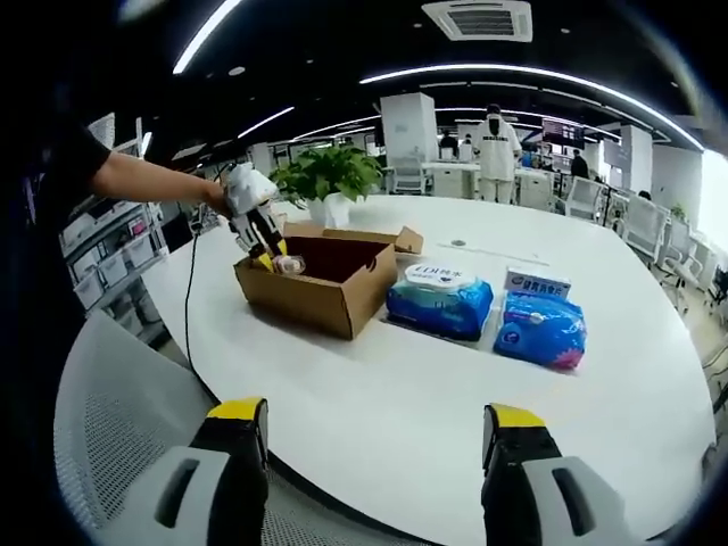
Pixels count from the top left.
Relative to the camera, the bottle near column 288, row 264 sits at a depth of 385 mm.
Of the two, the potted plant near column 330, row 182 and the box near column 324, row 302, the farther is the potted plant.
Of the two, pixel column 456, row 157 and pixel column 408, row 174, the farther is pixel column 456, row 157.
